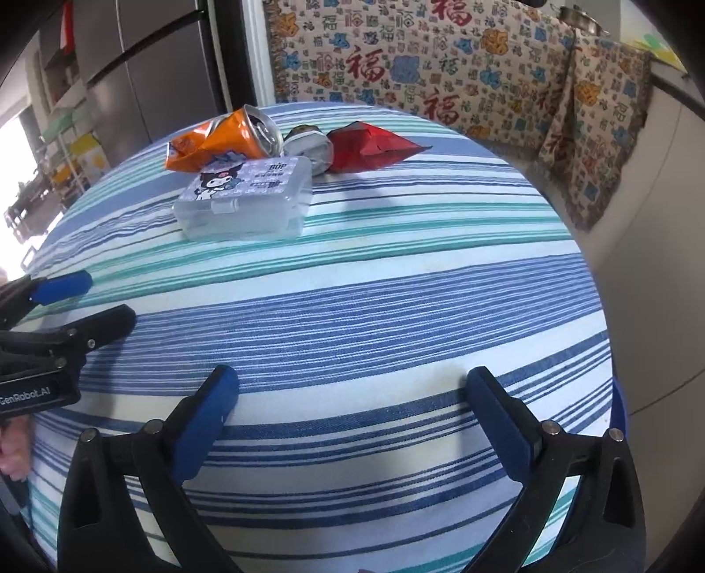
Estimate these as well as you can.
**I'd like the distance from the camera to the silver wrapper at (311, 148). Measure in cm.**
17.6

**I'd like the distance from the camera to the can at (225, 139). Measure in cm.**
15.5

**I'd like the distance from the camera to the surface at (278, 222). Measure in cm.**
15.4

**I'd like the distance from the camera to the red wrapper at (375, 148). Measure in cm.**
14.4

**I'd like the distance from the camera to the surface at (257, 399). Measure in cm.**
10.7

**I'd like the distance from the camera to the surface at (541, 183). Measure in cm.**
81.8

